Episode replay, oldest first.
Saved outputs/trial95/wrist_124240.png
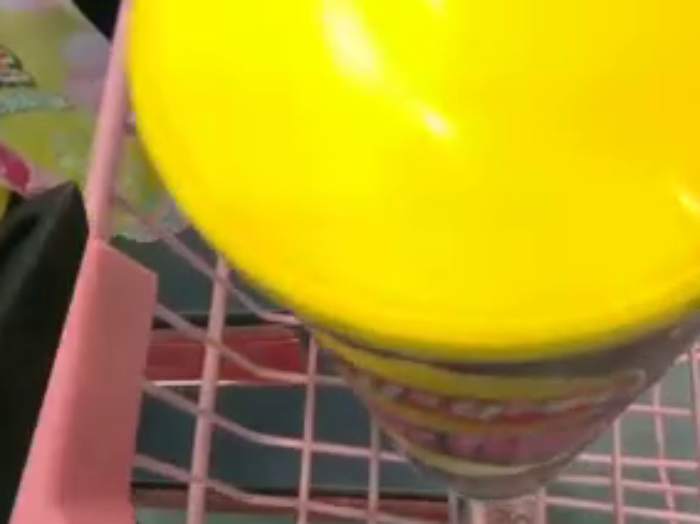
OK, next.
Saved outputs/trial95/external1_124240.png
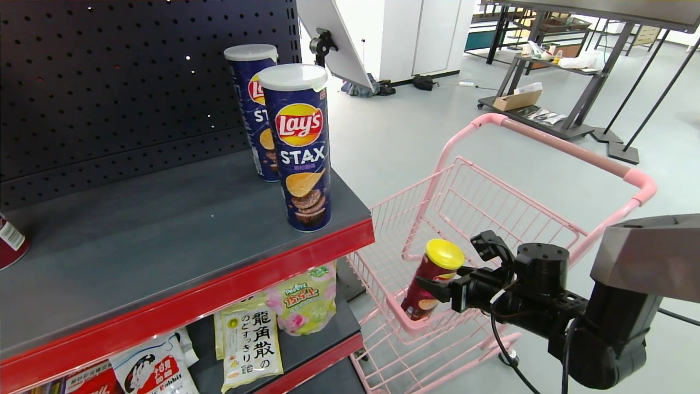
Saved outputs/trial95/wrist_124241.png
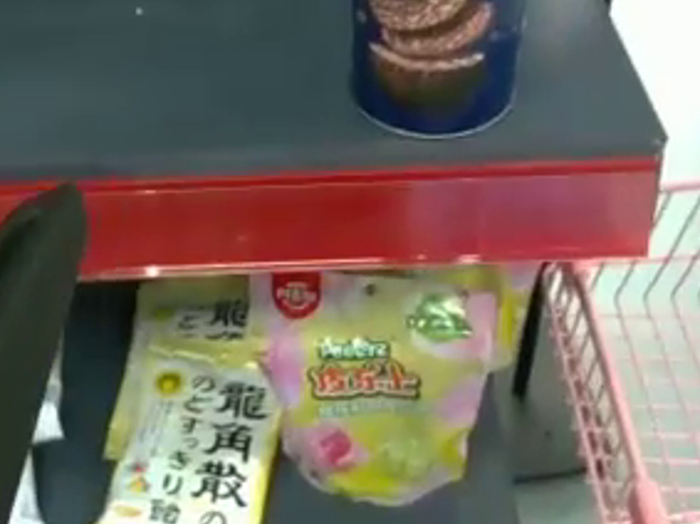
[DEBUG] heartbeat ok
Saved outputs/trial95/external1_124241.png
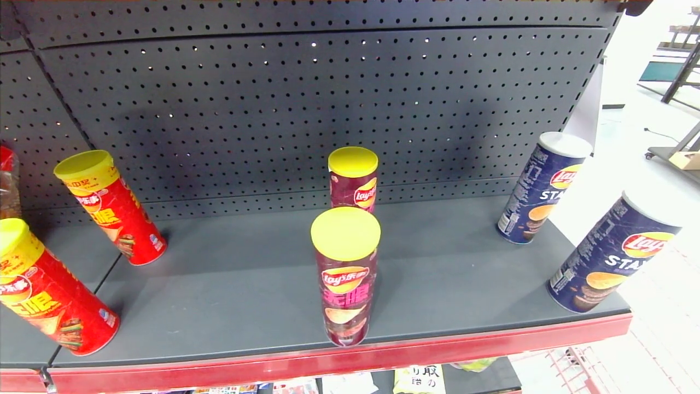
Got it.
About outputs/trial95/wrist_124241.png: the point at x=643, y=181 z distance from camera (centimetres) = 32.0
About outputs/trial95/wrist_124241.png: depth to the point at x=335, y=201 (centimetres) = 31.7
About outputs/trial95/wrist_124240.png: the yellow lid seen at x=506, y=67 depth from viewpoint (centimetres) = 7.6
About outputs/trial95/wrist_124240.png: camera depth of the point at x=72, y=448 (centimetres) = 18.2
